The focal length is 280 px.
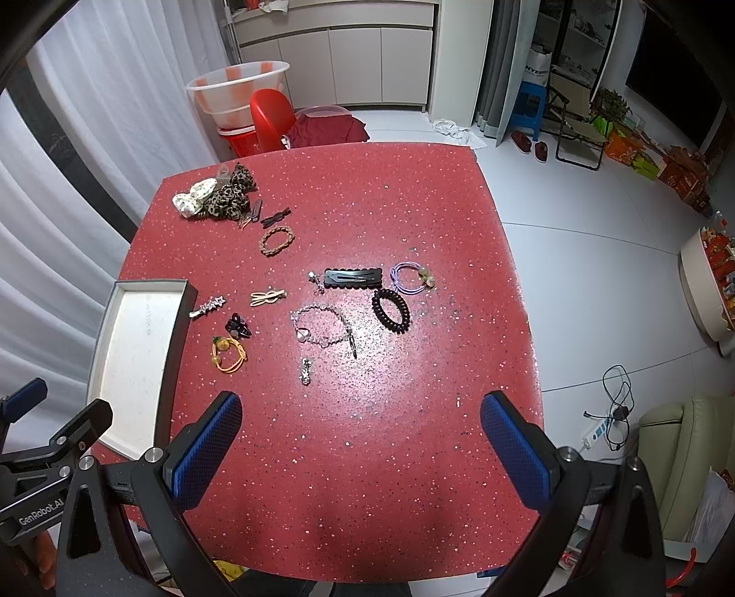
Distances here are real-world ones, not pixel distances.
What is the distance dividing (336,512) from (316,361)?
195 millimetres

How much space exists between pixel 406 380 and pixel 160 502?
0.314m

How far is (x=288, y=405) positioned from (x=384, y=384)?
0.402 feet

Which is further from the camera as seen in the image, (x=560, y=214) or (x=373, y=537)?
(x=560, y=214)

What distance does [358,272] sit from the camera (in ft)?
1.286

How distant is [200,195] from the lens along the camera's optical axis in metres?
0.436

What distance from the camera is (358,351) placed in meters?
0.355

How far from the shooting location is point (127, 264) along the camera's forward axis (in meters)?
0.445

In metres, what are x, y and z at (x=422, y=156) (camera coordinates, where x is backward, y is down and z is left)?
(-0.500, -0.316, -0.127)

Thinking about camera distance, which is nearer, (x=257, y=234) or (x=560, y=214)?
(x=257, y=234)

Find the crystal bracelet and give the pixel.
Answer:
(322, 327)

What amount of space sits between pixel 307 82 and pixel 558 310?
5.982ft

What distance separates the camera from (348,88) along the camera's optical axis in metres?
1.337

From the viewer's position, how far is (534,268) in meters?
1.033

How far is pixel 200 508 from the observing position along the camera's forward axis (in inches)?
10.77

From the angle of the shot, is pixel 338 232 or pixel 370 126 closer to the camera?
pixel 338 232

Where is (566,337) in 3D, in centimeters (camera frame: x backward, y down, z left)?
(-91.1, 10.0, -82.9)

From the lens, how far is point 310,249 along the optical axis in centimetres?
42.0
